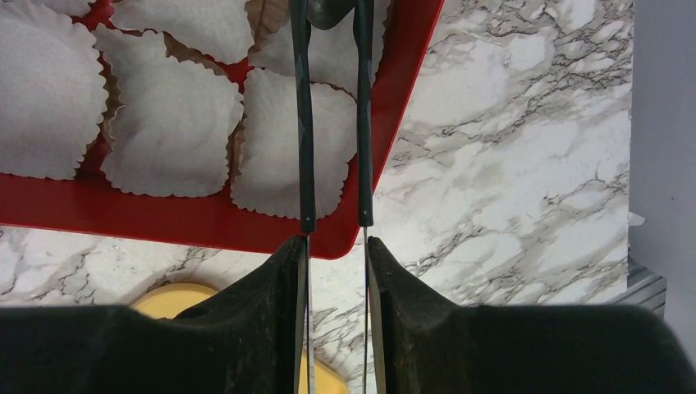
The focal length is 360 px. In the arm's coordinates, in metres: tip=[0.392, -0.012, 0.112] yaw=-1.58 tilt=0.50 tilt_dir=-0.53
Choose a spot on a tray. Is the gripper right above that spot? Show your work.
Tray: at (78, 205)
Going straight down, the gripper lands at: (304, 168)
Offset right in the picture ≈ -0.112 m
Offset up in the picture ≈ 0.009 m, after correcting for the viewing angle (in raw pixels, the point is below the landing spot)
Picture right, in the arm's axes = (cos(yaw), sin(yaw)) = (cos(-1.58), sin(-1.58)) = (-0.009, -1.000)
Picture up, in the arm's axes = (-sin(yaw), cos(yaw)) = (1.000, -0.009)
Move = offset right × picture right + offset up × picture up = -0.112 × (-0.009, -1.000) + 0.009 × (1.000, -0.009) = (0.010, 0.112) m
Goal = tip + move = (0.392, -0.012) + (0.010, 0.112) = (0.402, 0.100) m
Distance to move = √(0.010² + 0.112²) = 0.112 m
Lined up (within 0.02 m)? 0.112 ≥ 0.02, so no
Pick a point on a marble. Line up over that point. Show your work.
Marble: at (501, 194)
Going straight down, the gripper lands at: (304, 168)
Offset right in the picture ≈ 0.161 m
Offset up in the picture ≈ -0.044 m
Picture right, in the arm's axes = (cos(yaw), sin(yaw)) = (cos(-1.58), sin(-1.58)) = (-0.009, -1.000)
Picture up, in the arm's axes = (-sin(yaw), cos(yaw)) = (1.000, -0.009)
Move = offset right × picture right + offset up × picture up = 0.161 × (-0.009, -1.000) + (-0.044) × (1.000, -0.009) = (-0.045, -0.161) m
Goal = tip + move = (0.392, -0.012) + (-0.045, -0.161) = (0.347, -0.173) m
Distance to move = √((-0.045)² + (-0.161)²) = 0.167 m
Lined up already (within 0.02 m)? 0.167 ≥ 0.02, so no
